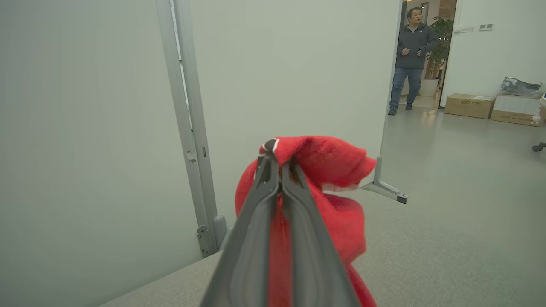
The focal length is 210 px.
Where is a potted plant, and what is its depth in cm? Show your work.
Position in the image: (442, 26)
Edges: (430, 95), (443, 15)
Apparent size = √((443 − 430)² + (95 − 15)²) = 81 px
Physical size ≈ 141.2 cm
Depth = focal length × physical size / apparent size = 210 × 141.2 / 81 = 366.1 cm
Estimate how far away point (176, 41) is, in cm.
51.9
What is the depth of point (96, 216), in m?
0.51
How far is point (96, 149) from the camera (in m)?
0.48
